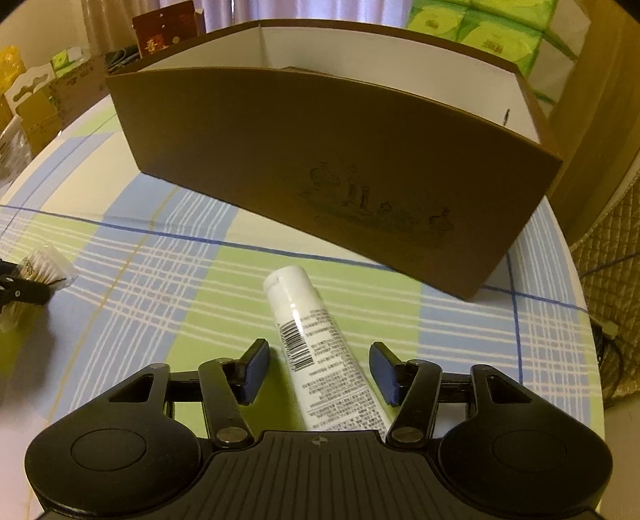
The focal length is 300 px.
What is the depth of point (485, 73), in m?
0.224
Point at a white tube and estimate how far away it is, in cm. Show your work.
Position in the image: (315, 343)
Opposite edges: (289, 375), (346, 342)
Apparent size = sqrt((346 - 289)**2 + (375 - 342)**2) = 66 px
Actual size ~ 3.2 cm
Depth = focal length * actual size / apparent size = 300 * 3.2 / 66 = 14.5 cm
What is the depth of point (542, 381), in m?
0.144
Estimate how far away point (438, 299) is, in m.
0.180
